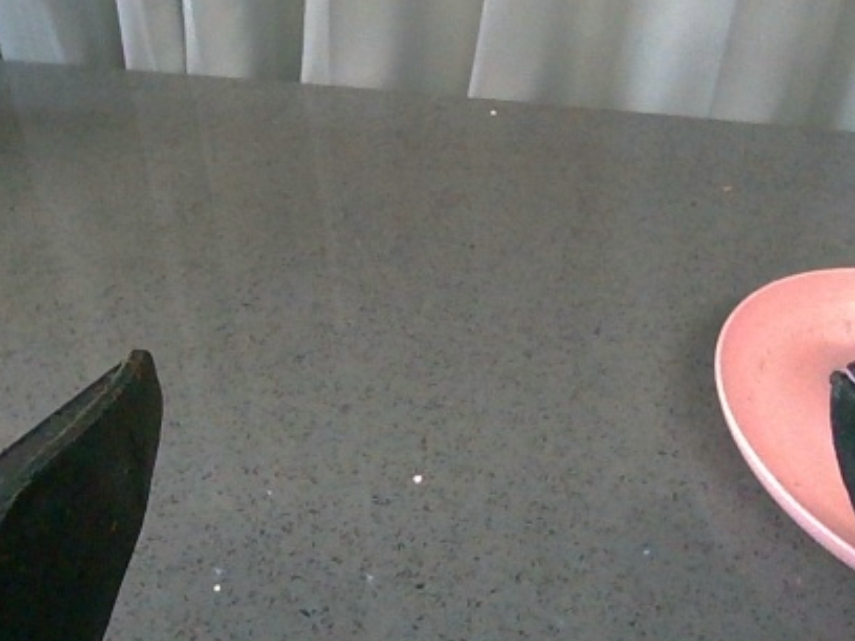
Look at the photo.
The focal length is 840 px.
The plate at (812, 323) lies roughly 42.4 centimeters from the fingertips.
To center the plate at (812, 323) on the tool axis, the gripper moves 21.6 centimeters to the right and 21.8 centimeters down.
